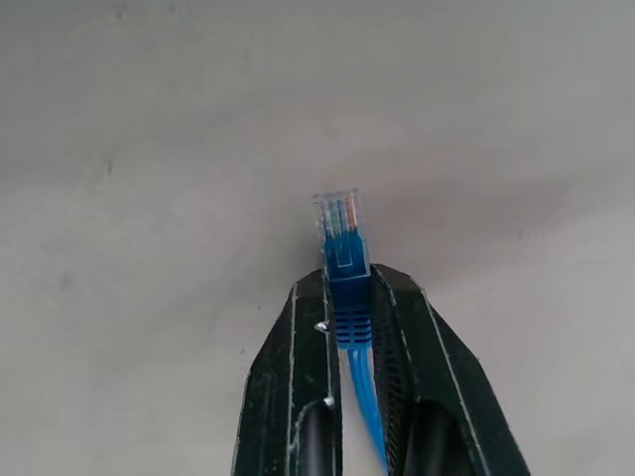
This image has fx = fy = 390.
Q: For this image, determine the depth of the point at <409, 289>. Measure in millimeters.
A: It's roughly 79 millimeters from the lens.
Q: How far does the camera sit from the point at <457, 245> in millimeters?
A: It's about 104 millimeters away.
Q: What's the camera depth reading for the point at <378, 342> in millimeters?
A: Maybe 83 millimeters.
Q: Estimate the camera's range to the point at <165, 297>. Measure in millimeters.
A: Estimated at 101 millimeters.
